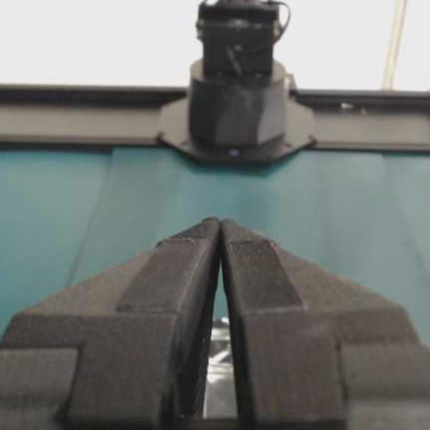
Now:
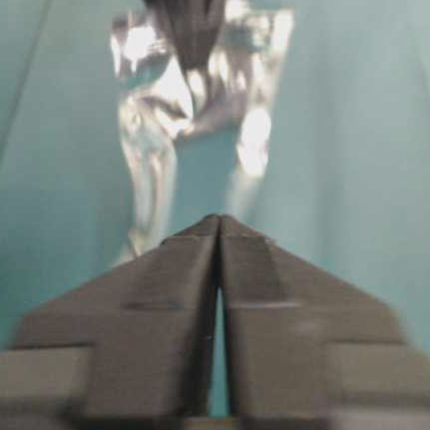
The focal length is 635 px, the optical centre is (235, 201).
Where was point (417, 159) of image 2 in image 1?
[421, 322]
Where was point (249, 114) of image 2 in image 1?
hidden
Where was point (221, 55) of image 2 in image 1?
hidden
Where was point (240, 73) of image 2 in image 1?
hidden
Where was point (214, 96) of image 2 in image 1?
hidden
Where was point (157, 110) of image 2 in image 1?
hidden
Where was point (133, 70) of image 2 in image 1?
hidden
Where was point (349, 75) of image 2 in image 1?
[353, 257]
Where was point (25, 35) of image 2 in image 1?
[72, 236]
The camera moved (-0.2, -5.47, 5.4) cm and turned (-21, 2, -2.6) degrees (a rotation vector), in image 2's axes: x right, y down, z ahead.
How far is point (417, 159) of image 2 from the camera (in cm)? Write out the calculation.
Same point in image 1: (421, 322)
Lens distortion: small
With the camera's turn undone = (421, 322) rotated by (21, -2, 2.6) degrees = (396, 94)
Disparity in y = 94 - 159 = -65 px
Pixels from centre = 94 - 201 = -107 px
Depth = (focal length × move down - pixels from centre × move ahead) / disparity = (635 × (-5.47) - (-107) × 5.4) / (-65) = (-3473.45 - (-577.8)) / (-65) = -2895.65 / (-65) = 44.5 cm
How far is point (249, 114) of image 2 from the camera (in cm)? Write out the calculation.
Same point in image 1: hidden, so can't triangulate
Depth ≈ 46.4 cm
